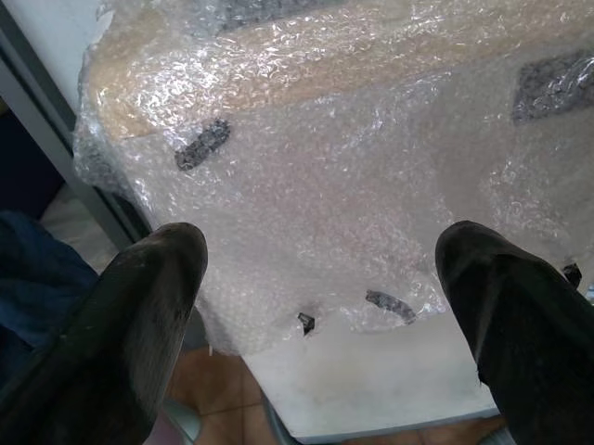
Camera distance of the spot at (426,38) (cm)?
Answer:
24.7 cm
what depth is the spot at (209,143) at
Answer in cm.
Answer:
28.1 cm
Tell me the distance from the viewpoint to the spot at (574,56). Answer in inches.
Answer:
10.3 in
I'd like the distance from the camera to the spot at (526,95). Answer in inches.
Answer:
10.8 in
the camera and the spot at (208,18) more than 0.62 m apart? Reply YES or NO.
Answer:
NO
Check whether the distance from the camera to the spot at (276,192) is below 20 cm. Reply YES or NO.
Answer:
NO
